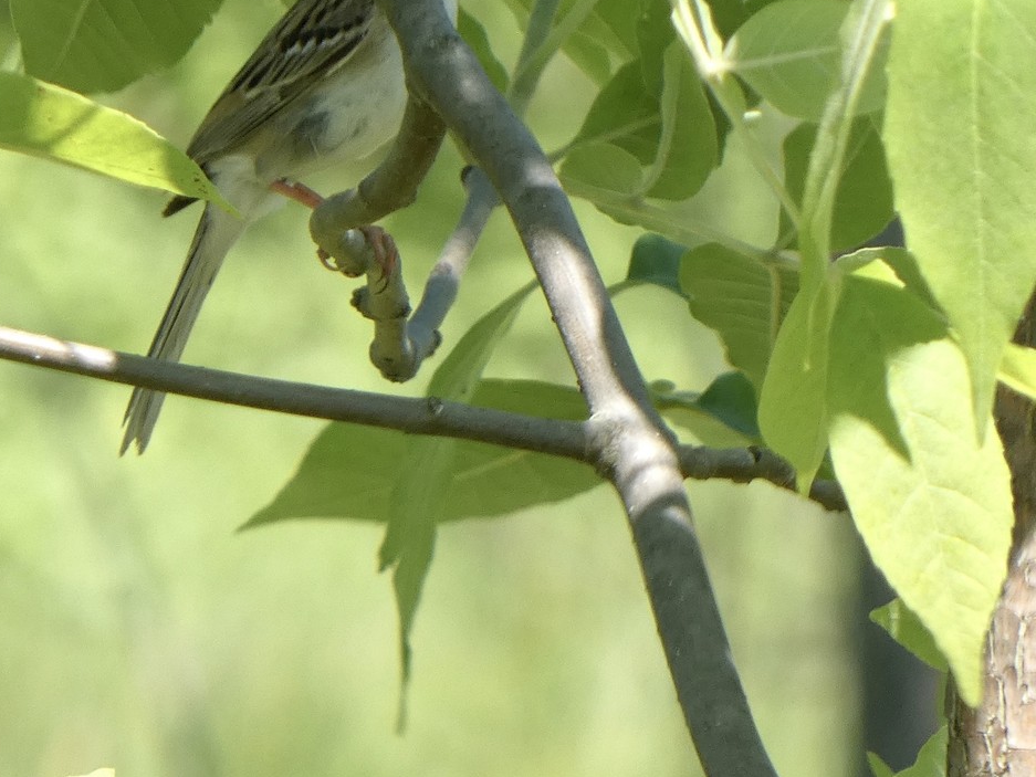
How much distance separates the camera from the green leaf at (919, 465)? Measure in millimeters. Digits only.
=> 567
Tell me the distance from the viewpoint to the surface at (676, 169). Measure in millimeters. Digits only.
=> 724
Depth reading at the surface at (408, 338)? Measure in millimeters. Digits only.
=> 731
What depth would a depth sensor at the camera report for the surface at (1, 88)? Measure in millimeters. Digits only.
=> 585
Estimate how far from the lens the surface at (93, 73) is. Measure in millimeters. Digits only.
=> 750
